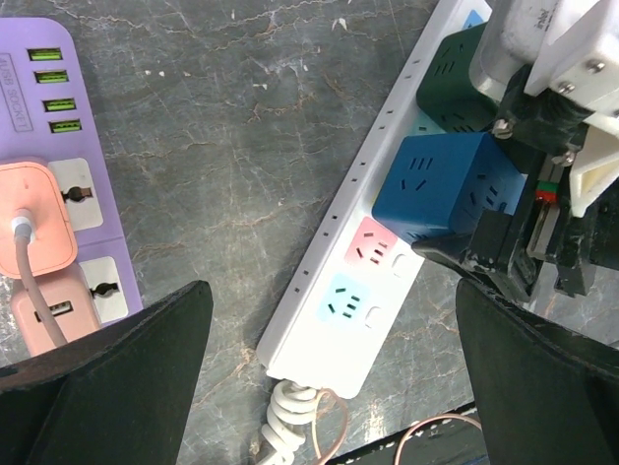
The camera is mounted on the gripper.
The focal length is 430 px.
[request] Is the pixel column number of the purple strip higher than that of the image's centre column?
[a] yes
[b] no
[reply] b
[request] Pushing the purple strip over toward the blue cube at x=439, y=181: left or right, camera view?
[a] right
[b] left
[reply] a
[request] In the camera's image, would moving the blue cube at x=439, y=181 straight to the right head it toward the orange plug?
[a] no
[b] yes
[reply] a
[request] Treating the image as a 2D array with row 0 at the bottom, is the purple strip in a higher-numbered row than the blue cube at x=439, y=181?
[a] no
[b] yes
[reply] b
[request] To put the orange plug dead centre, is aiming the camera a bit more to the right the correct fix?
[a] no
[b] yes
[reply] a
